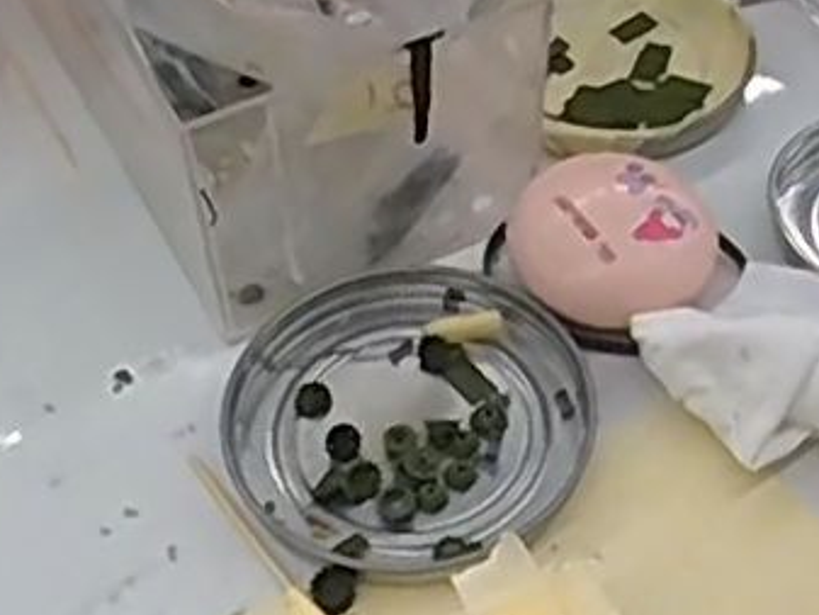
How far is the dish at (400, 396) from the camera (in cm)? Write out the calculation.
Endpoints: (218, 421), (599, 421)
Actual size ≈ 8.5 cm
Size in pixels = 599 - 218 = 381 px
Focal length ≈ 1430 px
Depth = focal length * actual size / size in pixels = 1430 * 8.5 / 381 = 31.9 cm
